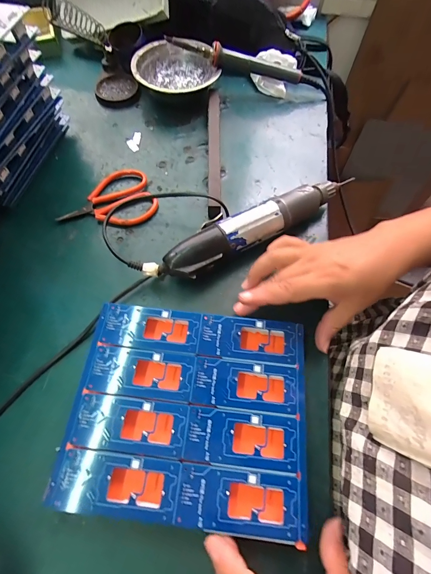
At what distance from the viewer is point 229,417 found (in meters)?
0.233

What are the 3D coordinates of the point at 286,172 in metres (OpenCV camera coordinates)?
(0.094, -0.152, 0.376)

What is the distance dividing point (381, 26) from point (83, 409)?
0.710m

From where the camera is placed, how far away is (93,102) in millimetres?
416

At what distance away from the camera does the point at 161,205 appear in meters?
0.345

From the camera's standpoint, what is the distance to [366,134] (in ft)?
2.255

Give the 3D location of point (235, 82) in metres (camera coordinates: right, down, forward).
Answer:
(0.031, -0.316, 0.436)

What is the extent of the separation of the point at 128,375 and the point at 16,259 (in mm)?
192

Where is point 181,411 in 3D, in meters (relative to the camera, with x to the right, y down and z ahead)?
(-0.028, 0.104, 0.235)

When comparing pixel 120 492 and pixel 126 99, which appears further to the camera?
pixel 126 99

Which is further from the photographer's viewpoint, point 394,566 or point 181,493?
point 181,493

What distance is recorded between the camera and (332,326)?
0.846 feet

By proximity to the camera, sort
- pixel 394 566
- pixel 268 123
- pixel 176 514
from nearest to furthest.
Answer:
1. pixel 394 566
2. pixel 176 514
3. pixel 268 123

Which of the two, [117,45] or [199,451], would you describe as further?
[117,45]

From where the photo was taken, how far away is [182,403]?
23.7 cm

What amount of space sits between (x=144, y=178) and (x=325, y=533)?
15.24 inches

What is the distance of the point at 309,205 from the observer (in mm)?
319

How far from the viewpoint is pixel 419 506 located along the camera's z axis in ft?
0.468

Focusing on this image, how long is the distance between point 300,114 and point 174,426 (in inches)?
17.56

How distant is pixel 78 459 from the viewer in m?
0.219

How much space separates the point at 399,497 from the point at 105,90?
22.03 inches

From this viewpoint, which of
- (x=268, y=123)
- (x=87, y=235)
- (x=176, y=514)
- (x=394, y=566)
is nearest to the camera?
(x=394, y=566)

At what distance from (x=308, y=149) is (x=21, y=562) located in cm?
51.6
